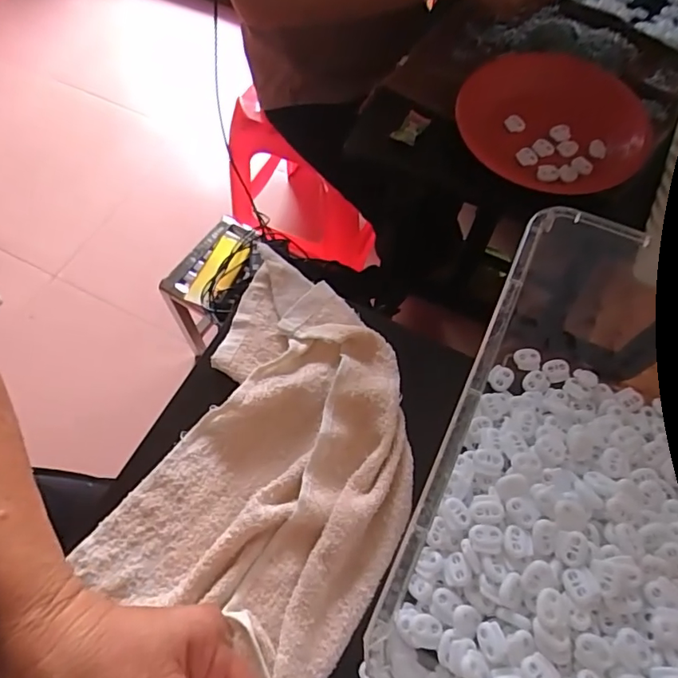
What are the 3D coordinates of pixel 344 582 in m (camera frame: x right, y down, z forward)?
(0.004, 0.168, 0.354)

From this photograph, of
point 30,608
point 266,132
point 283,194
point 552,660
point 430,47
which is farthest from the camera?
point 283,194

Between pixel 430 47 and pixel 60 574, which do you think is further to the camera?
pixel 430 47

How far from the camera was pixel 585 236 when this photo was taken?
66.1 cm

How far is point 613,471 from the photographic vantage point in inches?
14.61

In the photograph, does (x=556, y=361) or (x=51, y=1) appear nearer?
(x=556, y=361)

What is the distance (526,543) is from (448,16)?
0.619m

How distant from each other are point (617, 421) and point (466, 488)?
0.441 feet

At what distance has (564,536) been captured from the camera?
341 millimetres

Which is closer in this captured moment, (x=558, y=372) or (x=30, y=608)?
(x=30, y=608)

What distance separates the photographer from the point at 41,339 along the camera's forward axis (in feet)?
4.321

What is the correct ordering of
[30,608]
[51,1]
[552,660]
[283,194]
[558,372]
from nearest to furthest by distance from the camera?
[30,608], [552,660], [558,372], [283,194], [51,1]

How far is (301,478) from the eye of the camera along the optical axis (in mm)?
377

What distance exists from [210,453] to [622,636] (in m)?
0.300

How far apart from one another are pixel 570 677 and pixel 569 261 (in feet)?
1.672

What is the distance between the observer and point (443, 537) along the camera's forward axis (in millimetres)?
357

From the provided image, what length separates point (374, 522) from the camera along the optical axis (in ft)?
1.204

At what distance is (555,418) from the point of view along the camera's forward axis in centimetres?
40.0

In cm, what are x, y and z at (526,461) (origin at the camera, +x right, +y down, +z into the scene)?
(13.6, 8.8, 37.0)

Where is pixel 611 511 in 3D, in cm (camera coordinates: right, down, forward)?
(18.5, 11.7, 34.9)

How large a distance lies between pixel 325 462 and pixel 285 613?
104 mm

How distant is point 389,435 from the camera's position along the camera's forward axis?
384 mm

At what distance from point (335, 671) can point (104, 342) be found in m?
1.197
